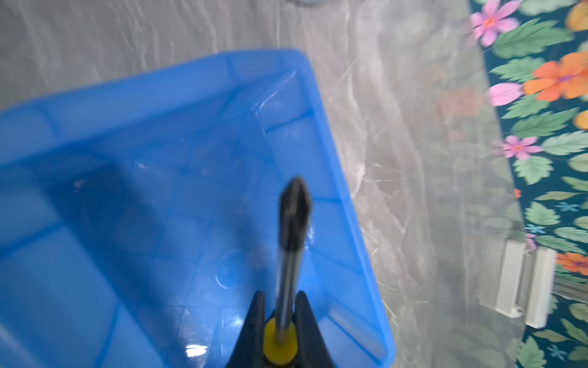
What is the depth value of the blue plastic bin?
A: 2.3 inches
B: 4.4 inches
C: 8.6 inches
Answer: B
